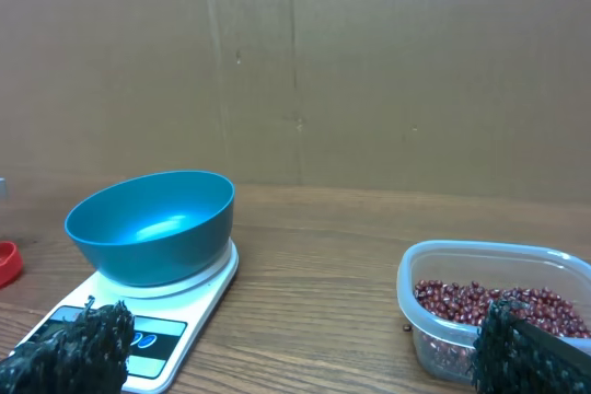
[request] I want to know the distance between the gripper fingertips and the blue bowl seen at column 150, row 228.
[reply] About 395 mm
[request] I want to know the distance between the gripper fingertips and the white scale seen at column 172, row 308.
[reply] About 288 mm
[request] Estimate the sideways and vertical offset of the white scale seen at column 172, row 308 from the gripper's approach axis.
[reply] 132 mm to the left, 169 mm down
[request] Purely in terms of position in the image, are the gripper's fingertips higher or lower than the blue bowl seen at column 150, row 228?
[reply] Lower
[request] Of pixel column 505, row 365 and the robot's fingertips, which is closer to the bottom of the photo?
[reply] Pixel column 505, row 365
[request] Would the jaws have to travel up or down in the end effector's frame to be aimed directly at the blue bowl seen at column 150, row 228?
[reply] Down
